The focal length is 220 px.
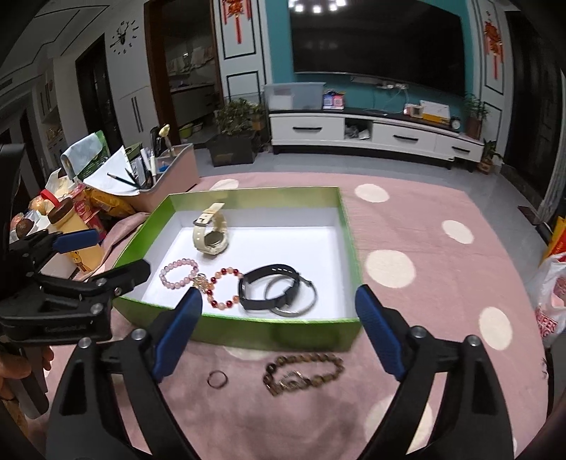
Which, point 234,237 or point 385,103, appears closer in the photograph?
point 234,237

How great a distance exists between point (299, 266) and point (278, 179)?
0.257 meters

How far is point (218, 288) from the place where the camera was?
0.266 metres

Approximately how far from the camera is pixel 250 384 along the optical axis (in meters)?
0.172

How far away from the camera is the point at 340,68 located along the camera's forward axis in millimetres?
1424

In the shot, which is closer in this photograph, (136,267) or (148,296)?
(136,267)

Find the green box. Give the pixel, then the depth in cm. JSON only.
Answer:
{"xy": [248, 329], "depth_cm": 16.4}

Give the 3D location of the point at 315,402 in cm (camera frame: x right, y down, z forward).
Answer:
(3.2, 15.9, 15.3)

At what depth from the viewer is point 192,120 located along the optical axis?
9.500ft

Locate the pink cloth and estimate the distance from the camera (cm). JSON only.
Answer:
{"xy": [442, 283], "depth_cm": 23.1}

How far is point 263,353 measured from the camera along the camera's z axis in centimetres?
19.8

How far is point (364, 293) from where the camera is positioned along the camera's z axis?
10.2 centimetres

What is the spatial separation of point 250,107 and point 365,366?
197.2cm

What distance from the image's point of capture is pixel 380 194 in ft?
1.354

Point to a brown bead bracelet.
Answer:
[304, 373]

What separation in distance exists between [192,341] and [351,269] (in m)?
0.190

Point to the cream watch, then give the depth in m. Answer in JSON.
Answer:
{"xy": [211, 234], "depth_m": 0.327}

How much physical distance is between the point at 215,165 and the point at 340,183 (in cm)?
156.1

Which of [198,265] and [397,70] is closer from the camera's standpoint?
[198,265]

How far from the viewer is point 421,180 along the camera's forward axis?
1.362m

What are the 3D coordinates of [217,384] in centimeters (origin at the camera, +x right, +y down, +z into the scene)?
(-6.3, 15.4, 17.1)
